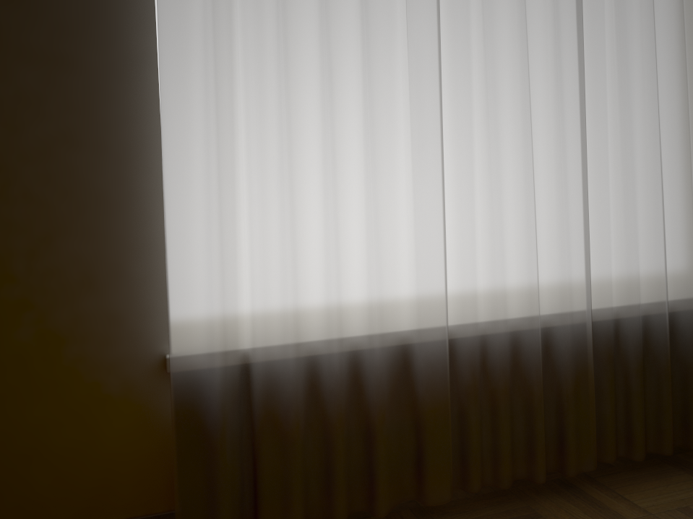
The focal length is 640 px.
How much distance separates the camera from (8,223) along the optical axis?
1442 millimetres

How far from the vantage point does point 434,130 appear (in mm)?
1633

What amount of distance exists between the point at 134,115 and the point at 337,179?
20.3 inches

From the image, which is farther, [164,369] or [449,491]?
[449,491]

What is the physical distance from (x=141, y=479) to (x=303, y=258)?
0.66m

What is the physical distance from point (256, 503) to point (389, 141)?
956mm

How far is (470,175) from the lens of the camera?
169cm

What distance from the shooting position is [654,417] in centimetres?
196

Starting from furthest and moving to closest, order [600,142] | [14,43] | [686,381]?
[686,381] > [600,142] > [14,43]

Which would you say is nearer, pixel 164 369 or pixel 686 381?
pixel 164 369

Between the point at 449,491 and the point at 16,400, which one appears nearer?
the point at 16,400

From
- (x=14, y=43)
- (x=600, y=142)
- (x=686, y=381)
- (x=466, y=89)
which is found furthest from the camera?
(x=686, y=381)

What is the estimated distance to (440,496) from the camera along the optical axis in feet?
5.60

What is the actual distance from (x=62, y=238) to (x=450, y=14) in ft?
3.70

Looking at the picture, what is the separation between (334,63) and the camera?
1.55 metres

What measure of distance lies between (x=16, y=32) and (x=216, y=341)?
0.84 meters

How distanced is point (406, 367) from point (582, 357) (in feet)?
1.72

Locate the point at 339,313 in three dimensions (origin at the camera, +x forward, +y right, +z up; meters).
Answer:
(1.59, -0.02, -0.13)

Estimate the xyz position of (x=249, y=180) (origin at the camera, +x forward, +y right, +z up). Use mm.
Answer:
(1527, -234, 190)

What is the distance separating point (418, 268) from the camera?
165 cm

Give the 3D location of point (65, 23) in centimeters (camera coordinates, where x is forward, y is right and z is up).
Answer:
(144, -66, 55)

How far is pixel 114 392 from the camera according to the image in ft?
5.07

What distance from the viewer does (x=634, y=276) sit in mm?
1865
